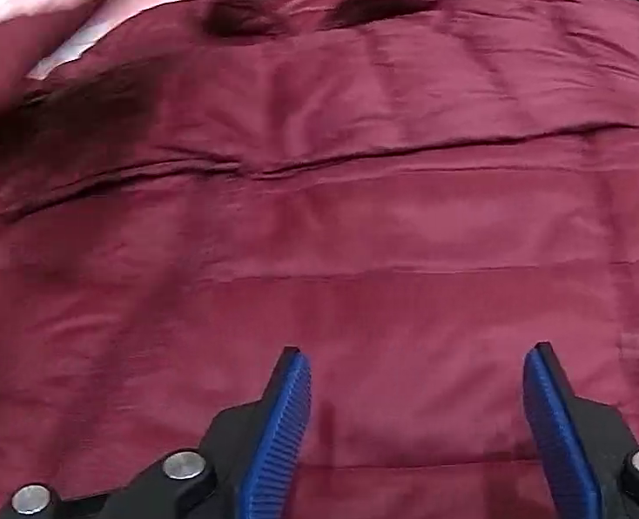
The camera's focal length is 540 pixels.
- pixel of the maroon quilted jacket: (x=327, y=207)
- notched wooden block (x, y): not visible
